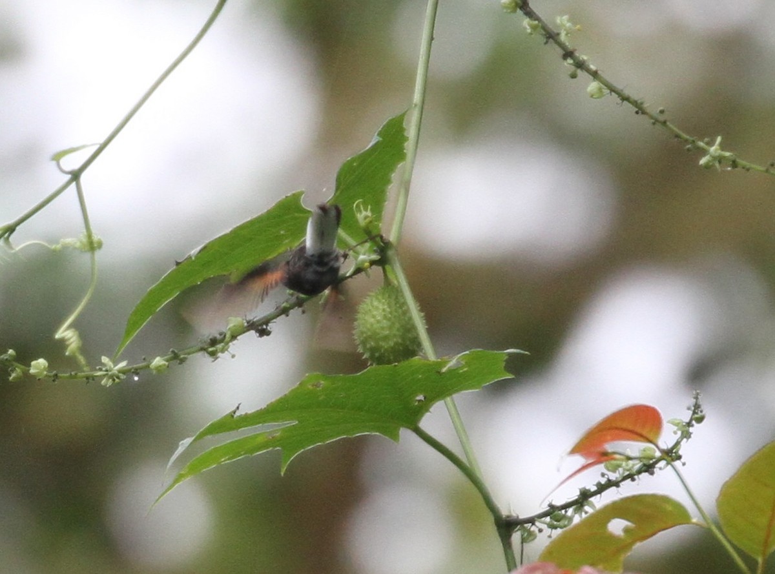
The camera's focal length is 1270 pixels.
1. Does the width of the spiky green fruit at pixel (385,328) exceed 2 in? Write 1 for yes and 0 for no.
0
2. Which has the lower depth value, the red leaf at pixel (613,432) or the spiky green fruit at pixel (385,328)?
the red leaf
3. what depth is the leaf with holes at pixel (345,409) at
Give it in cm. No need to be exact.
42 cm
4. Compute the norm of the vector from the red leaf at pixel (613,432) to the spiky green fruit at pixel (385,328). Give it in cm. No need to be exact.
11 cm
